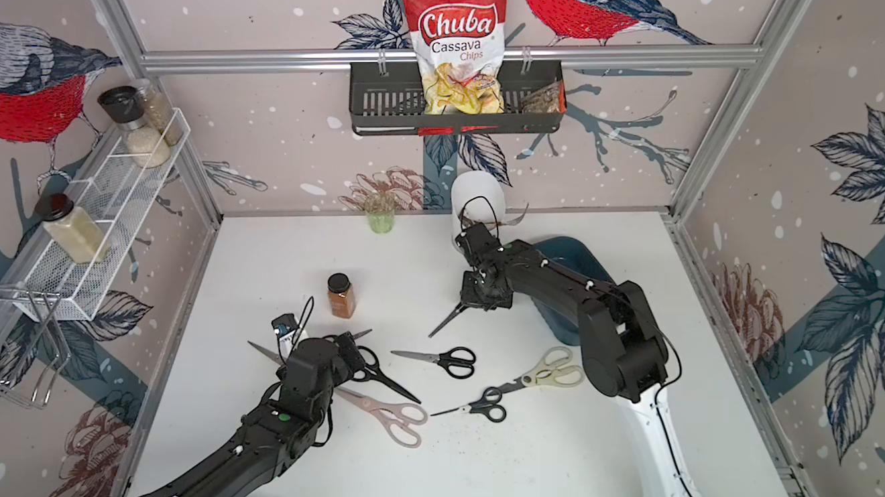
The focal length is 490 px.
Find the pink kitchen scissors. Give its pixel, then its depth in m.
(398, 420), 0.894 m
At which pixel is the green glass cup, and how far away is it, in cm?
(381, 216), 112.9 cm
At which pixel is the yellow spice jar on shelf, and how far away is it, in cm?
(76, 232), 67.7 cm
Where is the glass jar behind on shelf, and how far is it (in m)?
(171, 127), 0.882 m
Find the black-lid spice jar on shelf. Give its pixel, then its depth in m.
(146, 147), 0.841 m
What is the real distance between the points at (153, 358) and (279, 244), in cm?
37.3
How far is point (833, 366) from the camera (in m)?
0.817
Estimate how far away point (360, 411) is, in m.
0.904
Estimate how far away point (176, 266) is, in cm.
113.4
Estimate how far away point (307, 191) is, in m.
1.234
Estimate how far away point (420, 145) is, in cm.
114.6
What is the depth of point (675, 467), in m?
0.636
